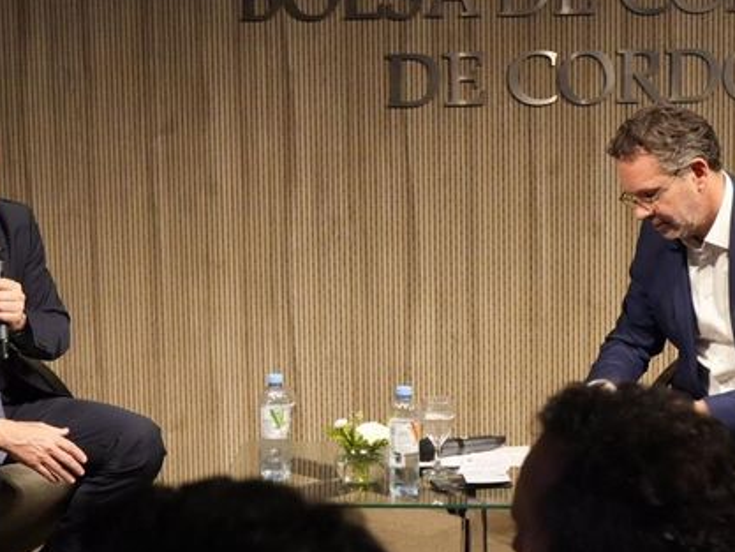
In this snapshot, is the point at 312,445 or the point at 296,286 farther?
the point at 296,286

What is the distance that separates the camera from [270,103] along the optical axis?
4.88 meters

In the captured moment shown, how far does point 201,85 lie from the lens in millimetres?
4869

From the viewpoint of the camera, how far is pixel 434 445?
382cm

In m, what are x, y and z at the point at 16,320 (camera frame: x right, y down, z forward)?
(-0.86, 0.11, 3.76)

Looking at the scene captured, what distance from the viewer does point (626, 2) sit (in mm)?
4763

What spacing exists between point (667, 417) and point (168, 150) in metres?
3.49

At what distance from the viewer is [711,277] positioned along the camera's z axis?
12.7ft

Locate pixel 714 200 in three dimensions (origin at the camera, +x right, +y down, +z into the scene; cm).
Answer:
(86, -19, 377)

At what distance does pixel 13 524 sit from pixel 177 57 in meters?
1.73

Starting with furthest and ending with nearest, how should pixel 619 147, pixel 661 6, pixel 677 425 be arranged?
1. pixel 661 6
2. pixel 619 147
3. pixel 677 425

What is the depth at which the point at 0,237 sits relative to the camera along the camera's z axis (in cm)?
394

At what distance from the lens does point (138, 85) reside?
192 inches

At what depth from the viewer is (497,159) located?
16.0 ft

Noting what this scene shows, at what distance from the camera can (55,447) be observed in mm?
3697

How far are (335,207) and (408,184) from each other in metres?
0.25

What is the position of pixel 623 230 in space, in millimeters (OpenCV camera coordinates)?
(824, -148, 4924)

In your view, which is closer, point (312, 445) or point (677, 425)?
point (677, 425)

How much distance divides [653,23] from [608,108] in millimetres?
295

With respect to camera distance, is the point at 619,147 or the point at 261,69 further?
the point at 261,69

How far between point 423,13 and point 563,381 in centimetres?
128

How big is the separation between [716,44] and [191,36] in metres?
1.66

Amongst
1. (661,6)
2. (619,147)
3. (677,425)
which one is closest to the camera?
(677,425)
